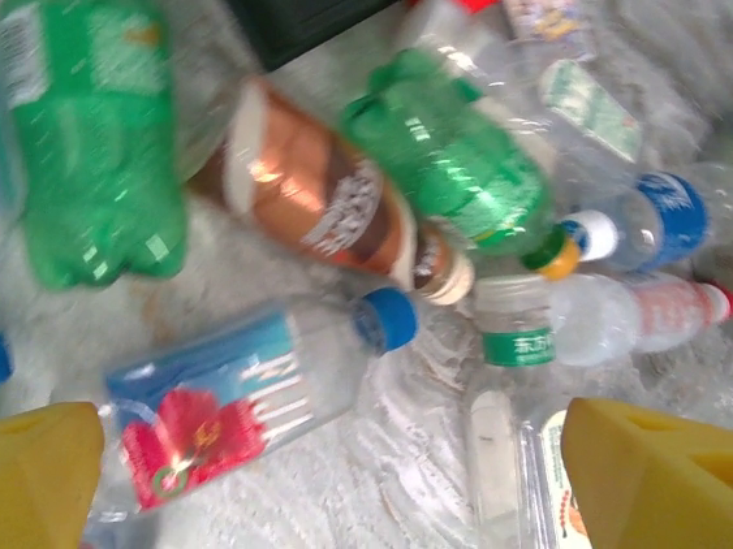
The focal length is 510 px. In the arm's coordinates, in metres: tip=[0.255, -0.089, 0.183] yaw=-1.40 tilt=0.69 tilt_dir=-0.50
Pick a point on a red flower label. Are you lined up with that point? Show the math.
Red flower label: pixel (245, 387)
Where the gripper would land if lowered straight down: (188, 348)
Gap right in the picture: about 0.022 m
Gap up in the picture: about -0.016 m
Picture right, in the arm's axes = (cos(yaw), sin(yaw)) = (cos(-1.40), sin(-1.40)) = (0.170, -0.985)
Picture up, in the arm's axes = (-sin(yaw), cos(yaw)) = (0.985, 0.170)
Move = gap right * picture right + gap up * picture up = 0.022 * (0.170, -0.985) + (-0.016) * (0.985, 0.170) = (-0.012, -0.024) m
Target = tip + move = (0.255, -0.089) + (-0.012, -0.024) = (0.243, -0.113) m
Distance to move = sqrt((-0.012)^2 + (-0.024)^2) = 0.027 m
Lined up (within 0.02 m)? 0.027 >= 0.02, so no
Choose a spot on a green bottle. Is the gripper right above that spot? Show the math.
Green bottle: pixel (95, 146)
Where the gripper would land if lowered straight down: (188, 348)
Gap right in the picture: about -0.036 m
Gap up in the picture: about 0.075 m
Picture right, in the arm's axes = (cos(yaw), sin(yaw)) = (cos(-1.40), sin(-1.40)) = (0.170, -0.985)
Picture up, in the arm's axes = (-sin(yaw), cos(yaw)) = (0.985, 0.170)
Move = gap right * picture right + gap up * picture up = -0.036 * (0.170, -0.985) + 0.075 * (0.985, 0.170) = (0.068, 0.048) m
Target = tip + move = (0.255, -0.089) + (0.068, 0.048) = (0.323, -0.041) m
Distance to move = sqrt(0.068^2 + 0.048^2) = 0.083 m
Lined up (within 0.02 m)? 0.083 >= 0.02, so no
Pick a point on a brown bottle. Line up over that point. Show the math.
Brown bottle: pixel (317, 198)
Where the gripper would land if lowered straight down: (188, 348)
Gap right in the picture: about 0.048 m
Gap up in the picture: about 0.060 m
Picture right, in the arm's axes = (cos(yaw), sin(yaw)) = (cos(-1.40), sin(-1.40)) = (0.170, -0.985)
Picture up, in the arm's axes = (-sin(yaw), cos(yaw)) = (0.985, 0.170)
Move = gap right * picture right + gap up * picture up = 0.048 * (0.170, -0.985) + 0.060 * (0.985, 0.170) = (0.067, -0.037) m
Target = tip + move = (0.255, -0.089) + (0.067, -0.037) = (0.322, -0.126) m
Distance to move = sqrt(0.067^2 + (-0.037)^2) = 0.077 m
Lined up before moving (within 0.02 m)? 0.077 >= 0.02, so no
